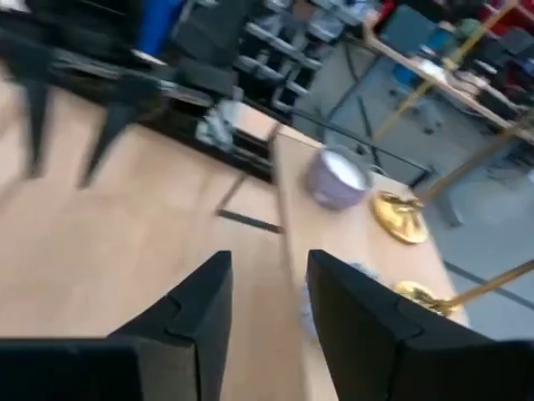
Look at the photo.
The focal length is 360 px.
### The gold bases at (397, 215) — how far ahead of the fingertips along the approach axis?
About 24.5 cm

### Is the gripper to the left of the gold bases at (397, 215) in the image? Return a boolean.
True

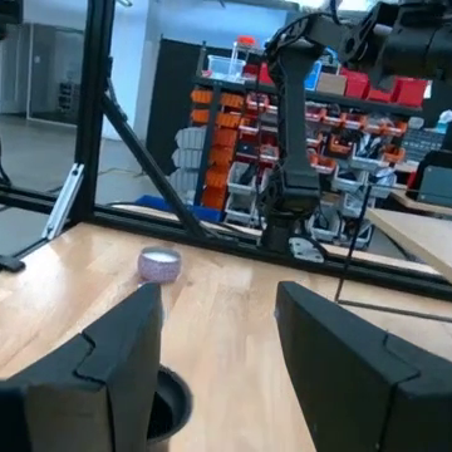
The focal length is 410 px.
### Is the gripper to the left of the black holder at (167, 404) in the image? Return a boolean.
False

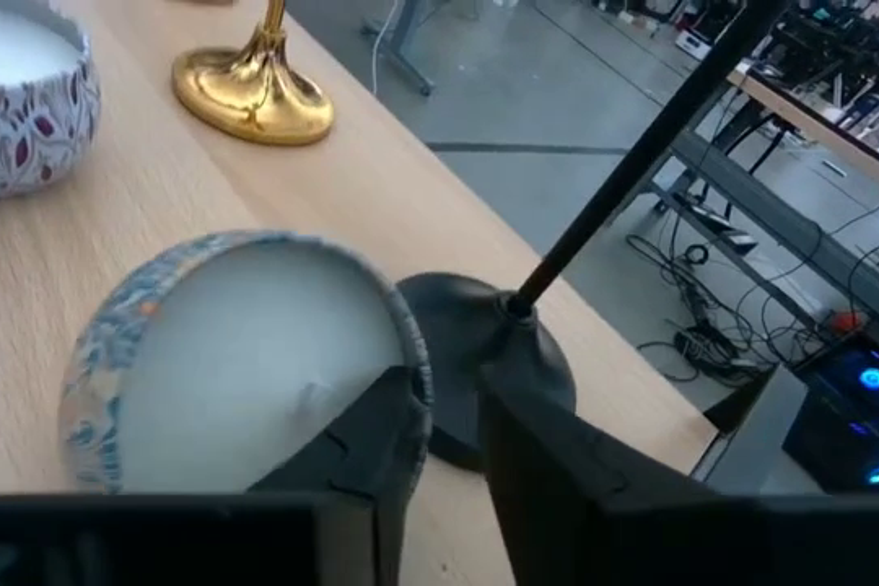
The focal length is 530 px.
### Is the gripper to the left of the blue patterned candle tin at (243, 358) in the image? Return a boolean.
False

